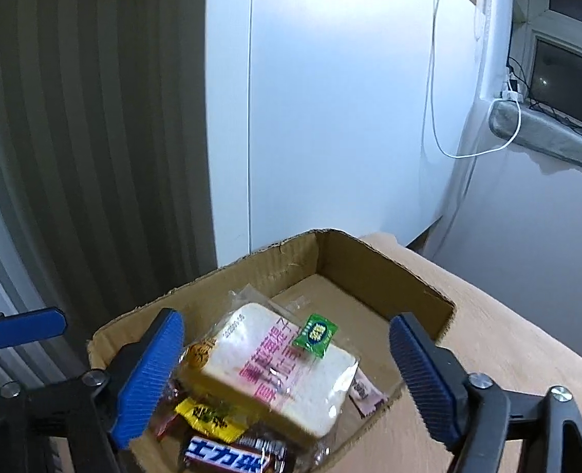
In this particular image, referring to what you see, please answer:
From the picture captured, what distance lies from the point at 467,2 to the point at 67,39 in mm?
621

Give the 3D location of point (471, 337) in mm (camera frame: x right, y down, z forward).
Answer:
(194, 108, 287)

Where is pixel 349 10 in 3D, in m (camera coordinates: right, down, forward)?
(0.056, -0.211, 0.238)

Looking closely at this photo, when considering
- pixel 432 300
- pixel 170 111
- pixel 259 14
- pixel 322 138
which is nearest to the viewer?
pixel 259 14

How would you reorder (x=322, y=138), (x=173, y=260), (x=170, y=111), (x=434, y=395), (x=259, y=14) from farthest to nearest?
(x=173, y=260) → (x=322, y=138) → (x=170, y=111) → (x=259, y=14) → (x=434, y=395)

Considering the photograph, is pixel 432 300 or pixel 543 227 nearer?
pixel 432 300

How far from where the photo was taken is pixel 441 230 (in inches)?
30.99

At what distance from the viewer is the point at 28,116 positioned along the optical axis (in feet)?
0.65

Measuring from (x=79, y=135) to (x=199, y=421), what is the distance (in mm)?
271

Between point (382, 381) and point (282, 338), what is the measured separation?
0.10 meters

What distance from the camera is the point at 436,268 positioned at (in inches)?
14.81

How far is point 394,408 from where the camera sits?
22.6 cm

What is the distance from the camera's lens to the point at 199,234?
26.6cm

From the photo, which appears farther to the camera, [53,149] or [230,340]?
[53,149]

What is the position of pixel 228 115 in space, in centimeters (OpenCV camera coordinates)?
(-4.3, -8.3, 20.5)

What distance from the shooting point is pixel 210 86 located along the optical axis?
7.16 inches

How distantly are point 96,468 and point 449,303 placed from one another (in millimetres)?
269

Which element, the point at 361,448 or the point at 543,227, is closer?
the point at 361,448

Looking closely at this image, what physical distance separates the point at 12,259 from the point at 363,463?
0.38m

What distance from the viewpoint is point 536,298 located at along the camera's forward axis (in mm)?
612

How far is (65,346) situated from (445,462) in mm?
446

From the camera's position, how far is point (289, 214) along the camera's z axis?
316mm

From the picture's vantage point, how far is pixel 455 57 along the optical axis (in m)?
0.43
